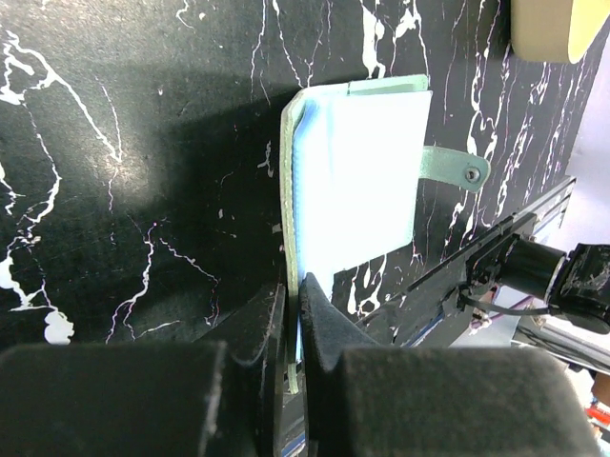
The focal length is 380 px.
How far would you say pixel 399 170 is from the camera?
211mm

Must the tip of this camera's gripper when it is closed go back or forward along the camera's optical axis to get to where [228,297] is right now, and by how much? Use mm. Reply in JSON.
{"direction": "forward", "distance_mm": 24}

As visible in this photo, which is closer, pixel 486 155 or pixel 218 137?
pixel 218 137

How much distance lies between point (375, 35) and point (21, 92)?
155mm

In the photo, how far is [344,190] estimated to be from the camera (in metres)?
0.19

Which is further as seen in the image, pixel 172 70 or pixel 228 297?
pixel 228 297

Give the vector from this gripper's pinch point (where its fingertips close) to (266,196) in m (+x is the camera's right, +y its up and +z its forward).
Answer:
(-0.013, 0.035, 0.020)

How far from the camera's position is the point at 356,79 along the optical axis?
0.19 m

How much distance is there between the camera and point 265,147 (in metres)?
0.16

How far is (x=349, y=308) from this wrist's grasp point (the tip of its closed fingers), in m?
0.12

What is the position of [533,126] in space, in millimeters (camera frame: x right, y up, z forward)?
(256, 114, 402)

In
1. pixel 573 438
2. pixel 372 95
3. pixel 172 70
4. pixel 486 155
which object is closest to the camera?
pixel 573 438

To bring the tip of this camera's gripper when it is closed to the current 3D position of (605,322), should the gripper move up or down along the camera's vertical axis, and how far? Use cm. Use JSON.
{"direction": "down", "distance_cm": 7.0}

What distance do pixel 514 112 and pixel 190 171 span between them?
1.100 feet

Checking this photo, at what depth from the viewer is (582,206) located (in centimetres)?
63.7

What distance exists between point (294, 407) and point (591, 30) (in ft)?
1.20

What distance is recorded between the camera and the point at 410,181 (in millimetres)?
222

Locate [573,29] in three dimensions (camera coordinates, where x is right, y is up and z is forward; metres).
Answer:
(0.191, 0.140, 0.256)

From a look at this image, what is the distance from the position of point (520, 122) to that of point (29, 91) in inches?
16.10

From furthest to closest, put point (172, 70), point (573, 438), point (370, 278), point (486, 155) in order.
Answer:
point (486, 155), point (370, 278), point (172, 70), point (573, 438)

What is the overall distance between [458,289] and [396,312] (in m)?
0.13

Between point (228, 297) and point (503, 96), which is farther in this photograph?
point (503, 96)

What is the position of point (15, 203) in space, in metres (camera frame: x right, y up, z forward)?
(-0.081, 0.008, 0.105)

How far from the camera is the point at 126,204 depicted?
0.417 feet

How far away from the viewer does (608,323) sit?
357 mm

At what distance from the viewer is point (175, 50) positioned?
0.401 feet

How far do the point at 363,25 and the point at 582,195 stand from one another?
64.4 cm
